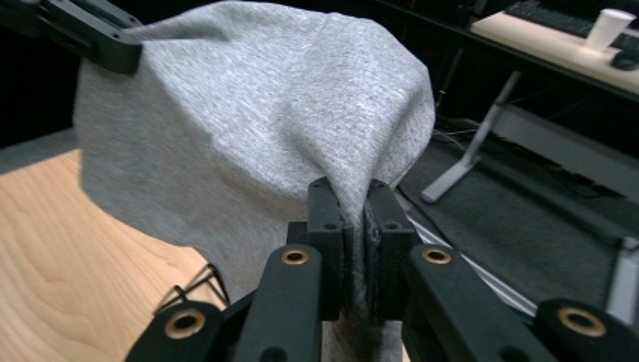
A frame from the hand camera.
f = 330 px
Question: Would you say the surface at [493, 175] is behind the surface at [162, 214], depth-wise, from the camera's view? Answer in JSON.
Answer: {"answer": true}

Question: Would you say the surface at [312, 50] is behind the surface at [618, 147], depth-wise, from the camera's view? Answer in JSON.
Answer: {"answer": false}

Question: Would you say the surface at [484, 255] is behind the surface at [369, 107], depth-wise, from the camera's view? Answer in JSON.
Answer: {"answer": true}

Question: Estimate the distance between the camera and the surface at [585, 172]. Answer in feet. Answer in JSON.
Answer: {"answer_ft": 4.5}

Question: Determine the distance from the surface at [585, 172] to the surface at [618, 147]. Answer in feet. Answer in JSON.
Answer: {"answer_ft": 0.8}

